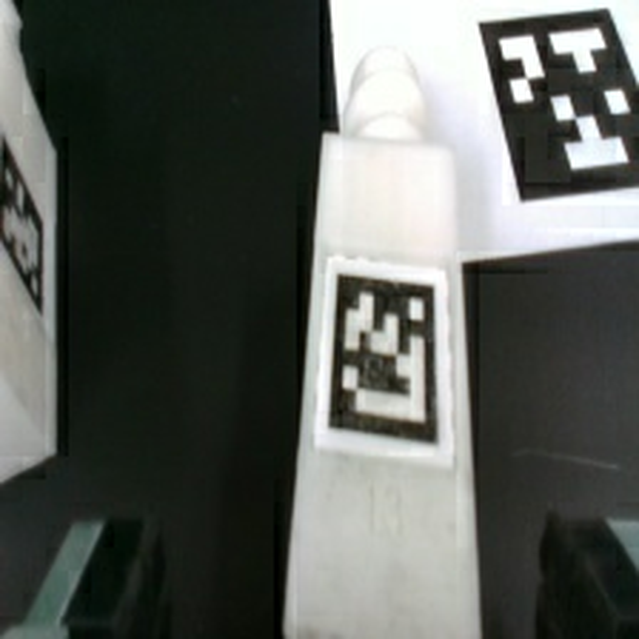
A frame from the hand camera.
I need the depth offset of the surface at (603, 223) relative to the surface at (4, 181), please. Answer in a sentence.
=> The distance from the camera to the surface at (603, 223) minus the distance to the surface at (4, 181) comes out to 0.9 inches.
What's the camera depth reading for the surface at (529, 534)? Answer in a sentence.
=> Looking through the camera, the surface at (529, 534) is about 4.1 inches away.
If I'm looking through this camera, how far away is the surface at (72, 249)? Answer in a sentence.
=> The depth of the surface at (72, 249) is 5.3 inches.
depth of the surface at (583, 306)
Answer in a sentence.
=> The depth of the surface at (583, 306) is 4.9 inches.
